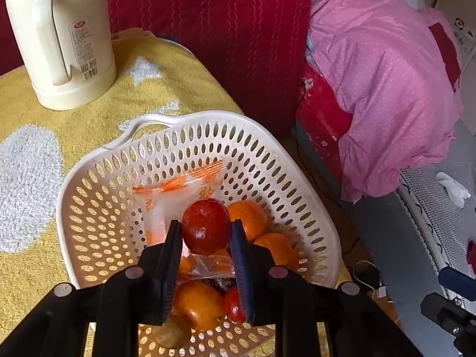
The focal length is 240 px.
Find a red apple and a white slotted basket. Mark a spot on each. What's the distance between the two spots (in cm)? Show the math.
Red apple: pixel (205, 228), depth ~ 11.2 cm
White slotted basket: pixel (99, 205), depth ~ 17.3 cm
Gap in the image plane ~ 8.3 cm
Depth gap = 17.3 - 11.2 = 6.1 cm
Distance = sqrt(gap in the image plane**2 + depth gap**2) = sqrt(8.3**2 + 6.1**2) = 10.3 cm
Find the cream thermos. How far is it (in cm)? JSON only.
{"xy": [60, 14], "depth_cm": 16.6}
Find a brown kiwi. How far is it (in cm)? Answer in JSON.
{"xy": [173, 333], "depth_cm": 12.3}
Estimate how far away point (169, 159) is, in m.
0.194
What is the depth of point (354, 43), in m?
0.770
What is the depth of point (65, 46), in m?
0.198
